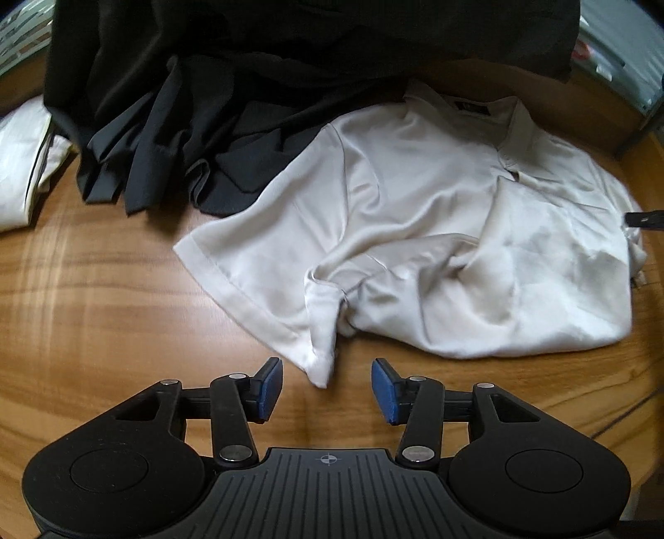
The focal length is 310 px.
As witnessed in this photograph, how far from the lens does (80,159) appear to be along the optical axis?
0.214 m

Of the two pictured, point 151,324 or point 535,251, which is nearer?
point 151,324

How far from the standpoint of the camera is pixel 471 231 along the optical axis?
26.3cm

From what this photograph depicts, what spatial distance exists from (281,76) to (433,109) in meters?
0.172

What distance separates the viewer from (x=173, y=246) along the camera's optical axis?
226 millimetres

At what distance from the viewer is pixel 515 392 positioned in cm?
22.5

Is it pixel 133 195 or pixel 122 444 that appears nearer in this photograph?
pixel 122 444

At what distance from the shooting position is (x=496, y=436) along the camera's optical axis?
62mm

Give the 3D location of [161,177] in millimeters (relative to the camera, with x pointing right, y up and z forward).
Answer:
(-138, 86, 213)

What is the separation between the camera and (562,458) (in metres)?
0.048

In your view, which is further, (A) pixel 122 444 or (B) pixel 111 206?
(B) pixel 111 206

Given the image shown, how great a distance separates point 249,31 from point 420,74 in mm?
220

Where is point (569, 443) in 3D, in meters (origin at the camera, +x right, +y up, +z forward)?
(0.058, -0.039, 0.053)

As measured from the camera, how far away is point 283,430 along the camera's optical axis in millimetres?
197

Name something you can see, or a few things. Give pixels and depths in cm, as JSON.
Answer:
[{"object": "shirt", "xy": [415, 232], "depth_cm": 25.4}, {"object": "table", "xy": [83, 299], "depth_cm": 20.2}]

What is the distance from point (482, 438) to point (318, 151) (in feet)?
0.803

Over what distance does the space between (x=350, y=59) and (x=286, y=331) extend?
28.5 centimetres

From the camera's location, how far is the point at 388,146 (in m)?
0.277
